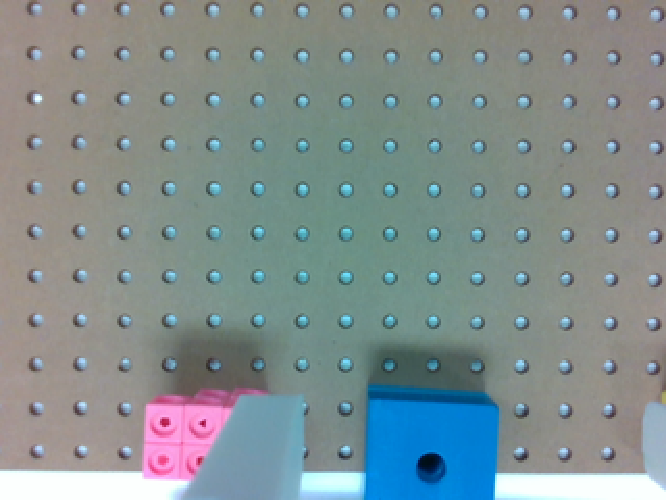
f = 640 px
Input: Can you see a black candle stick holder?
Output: no
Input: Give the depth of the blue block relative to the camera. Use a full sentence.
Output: Measured from the camera, the blue block is 33.0 centimeters away.
